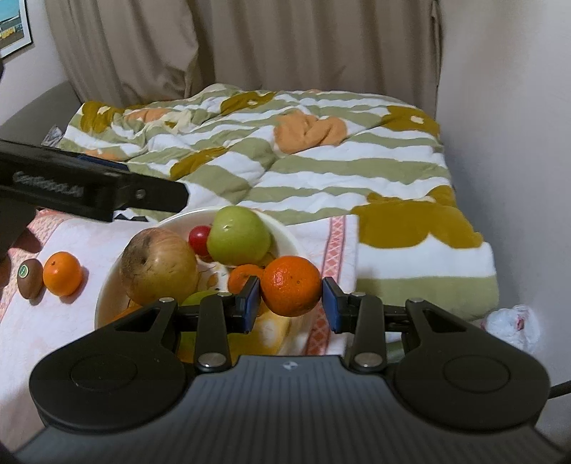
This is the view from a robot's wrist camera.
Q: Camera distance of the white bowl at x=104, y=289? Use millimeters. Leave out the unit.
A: 204
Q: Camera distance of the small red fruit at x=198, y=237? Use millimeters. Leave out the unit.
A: 249
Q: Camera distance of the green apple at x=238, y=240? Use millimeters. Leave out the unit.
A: 215
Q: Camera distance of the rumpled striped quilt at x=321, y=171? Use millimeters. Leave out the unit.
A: 671
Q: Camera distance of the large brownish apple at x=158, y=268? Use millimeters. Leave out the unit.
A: 184
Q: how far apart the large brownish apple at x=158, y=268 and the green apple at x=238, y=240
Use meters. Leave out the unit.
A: 0.068
